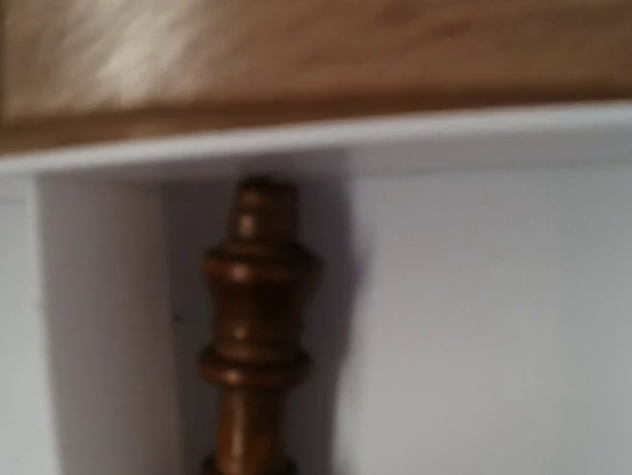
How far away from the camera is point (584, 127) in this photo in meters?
0.056

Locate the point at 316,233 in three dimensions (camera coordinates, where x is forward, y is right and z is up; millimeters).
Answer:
(90, 0, 1)

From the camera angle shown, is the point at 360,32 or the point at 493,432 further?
the point at 493,432

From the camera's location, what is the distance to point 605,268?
8.4 centimetres

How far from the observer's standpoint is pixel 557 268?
0.279 ft

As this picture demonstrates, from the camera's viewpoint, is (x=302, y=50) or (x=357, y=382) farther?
(x=357, y=382)

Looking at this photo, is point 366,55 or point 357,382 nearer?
point 366,55

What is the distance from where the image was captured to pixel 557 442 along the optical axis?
0.086 m

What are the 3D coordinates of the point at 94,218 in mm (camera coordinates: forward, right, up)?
(79, -28, 2)

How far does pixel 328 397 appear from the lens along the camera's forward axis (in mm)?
91

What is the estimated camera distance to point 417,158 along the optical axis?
0.236 ft

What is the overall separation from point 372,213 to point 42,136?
0.044m

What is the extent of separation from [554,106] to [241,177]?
0.131ft

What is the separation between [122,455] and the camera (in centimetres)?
8.0

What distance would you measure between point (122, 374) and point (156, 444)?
0.042 ft

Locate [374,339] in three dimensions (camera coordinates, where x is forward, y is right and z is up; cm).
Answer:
(8.9, 0.8, -1.4)

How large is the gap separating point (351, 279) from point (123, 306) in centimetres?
3.1

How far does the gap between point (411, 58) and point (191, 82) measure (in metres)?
0.025

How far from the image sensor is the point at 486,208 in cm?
8.7

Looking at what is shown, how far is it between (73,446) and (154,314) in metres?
0.024

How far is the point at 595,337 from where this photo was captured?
0.085m
